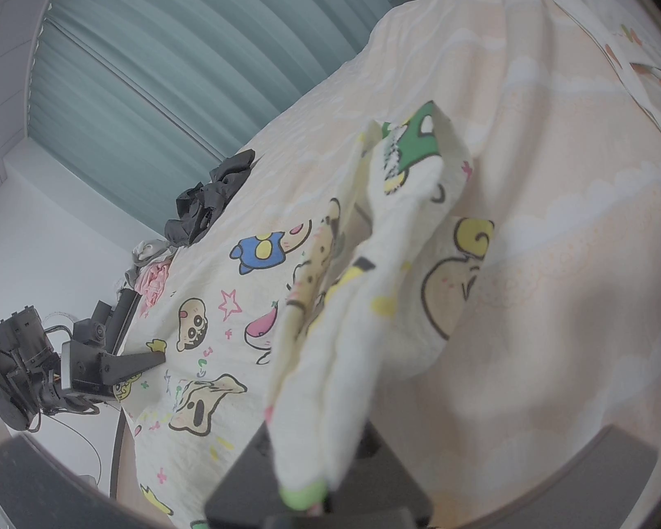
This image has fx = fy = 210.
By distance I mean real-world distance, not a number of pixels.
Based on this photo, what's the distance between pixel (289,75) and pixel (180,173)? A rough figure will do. approximately 1268 mm
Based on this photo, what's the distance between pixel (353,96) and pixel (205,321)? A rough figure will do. approximately 393 mm
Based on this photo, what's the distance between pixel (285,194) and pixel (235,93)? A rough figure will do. approximately 1417 mm
